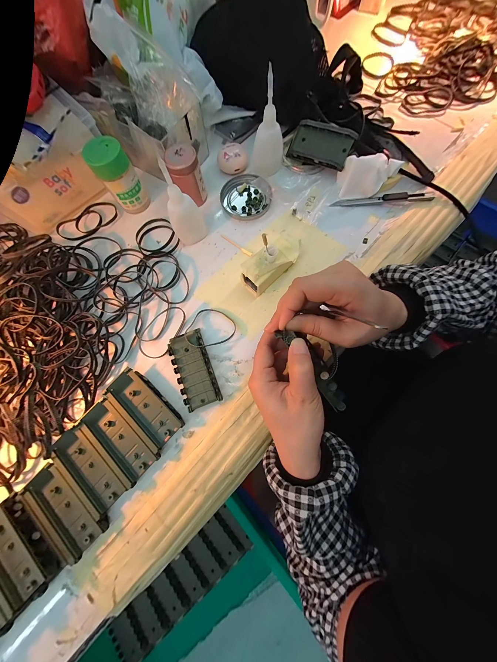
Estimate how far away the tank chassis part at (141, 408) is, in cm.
25.4
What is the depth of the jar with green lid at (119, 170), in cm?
29.6
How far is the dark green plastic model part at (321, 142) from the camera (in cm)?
31.4
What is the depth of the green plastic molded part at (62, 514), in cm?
23.2
